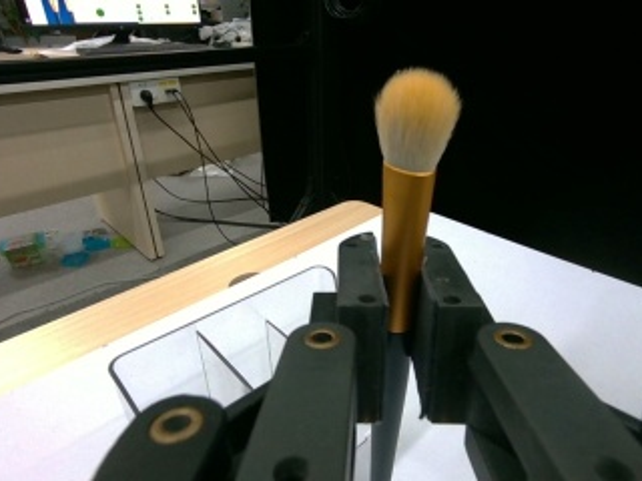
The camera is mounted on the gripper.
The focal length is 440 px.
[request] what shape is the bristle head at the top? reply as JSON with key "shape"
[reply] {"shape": "rounded dome"}
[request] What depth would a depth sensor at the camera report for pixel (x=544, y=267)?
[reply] Approx. 413 millimetres.
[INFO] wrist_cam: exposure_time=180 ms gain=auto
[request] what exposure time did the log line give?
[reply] The log gives an exposure time of 180 ms.
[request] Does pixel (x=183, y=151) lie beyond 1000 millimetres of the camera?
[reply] Yes.
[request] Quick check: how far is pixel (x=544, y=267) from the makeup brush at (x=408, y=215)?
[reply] Approx. 388 millimetres.
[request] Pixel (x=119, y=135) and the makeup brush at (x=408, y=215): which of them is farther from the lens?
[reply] Pixel (x=119, y=135).
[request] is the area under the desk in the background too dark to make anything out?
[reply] No, the cables and floor under the desk are still visible.
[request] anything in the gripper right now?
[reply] Yes, it's holding a makeup brush upright between its jaws.
